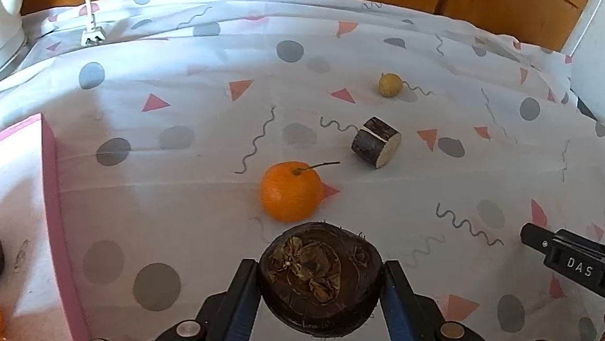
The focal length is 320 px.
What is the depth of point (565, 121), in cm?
33.2
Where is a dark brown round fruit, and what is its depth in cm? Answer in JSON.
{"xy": [319, 280], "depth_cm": 10.4}
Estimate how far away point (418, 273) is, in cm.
20.8
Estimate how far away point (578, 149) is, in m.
0.338
